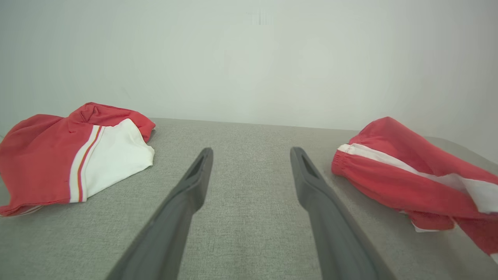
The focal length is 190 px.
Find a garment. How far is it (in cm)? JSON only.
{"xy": [408, 171], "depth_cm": 22.3}
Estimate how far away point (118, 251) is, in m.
0.179
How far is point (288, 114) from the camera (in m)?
0.646
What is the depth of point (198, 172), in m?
0.088
